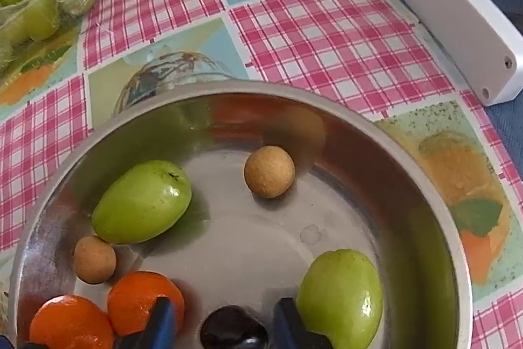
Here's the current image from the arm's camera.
### Width across the green fruit at (151, 196), please. [inches] Format: JSON
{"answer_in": 1.4}

### Estimate the actual length of the green fruit at (151, 196). [inches] Format: JSON
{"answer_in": 2.2}

### Find the real distance, not the image one, between the green fruit at (151, 196) and the steel bowl at (360, 193). [inches] Format: JSON
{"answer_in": 4.0}

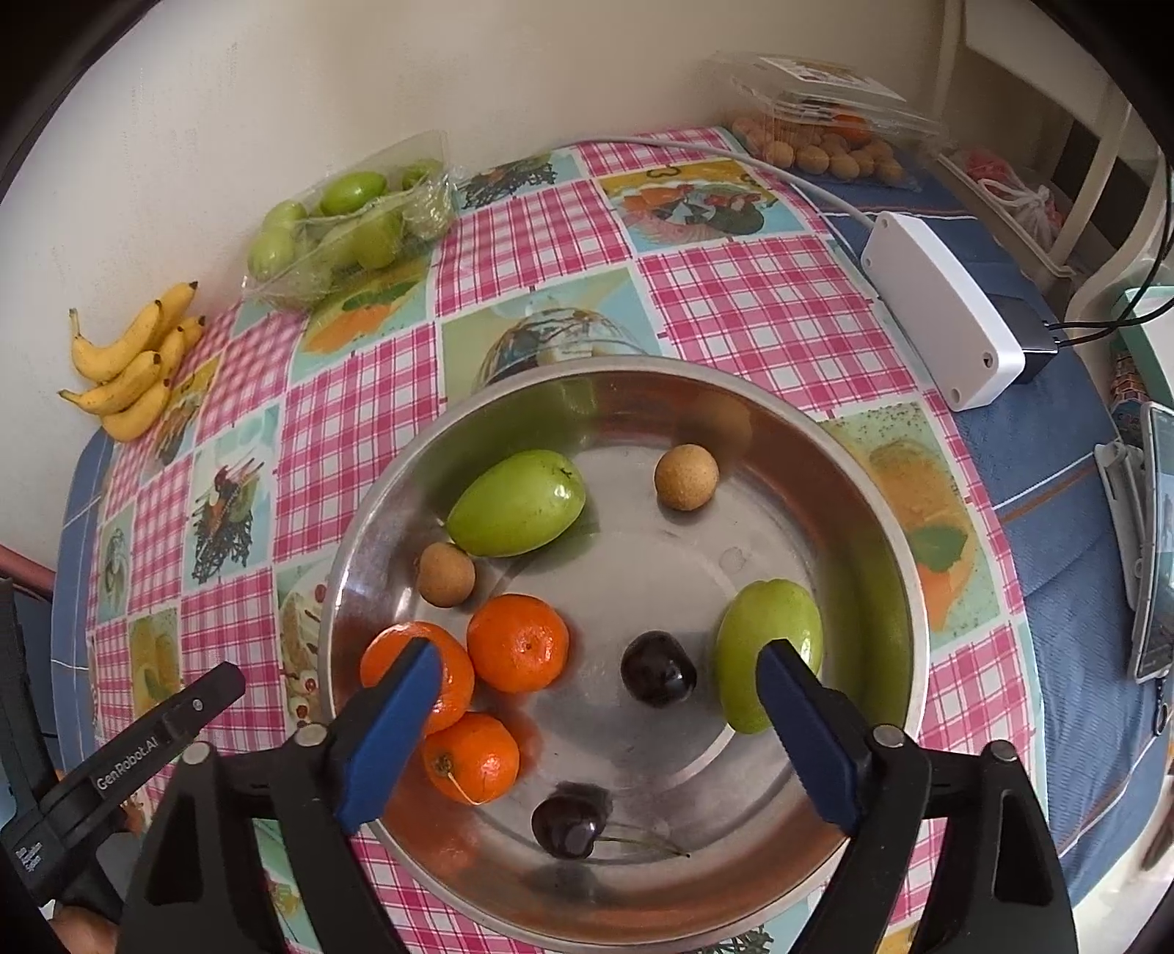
### Find the real distance, not the image one, between the green fruit at (527, 498) and the steel bowl at (797, 511). [inches] Format: JSON
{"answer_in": 4.2}

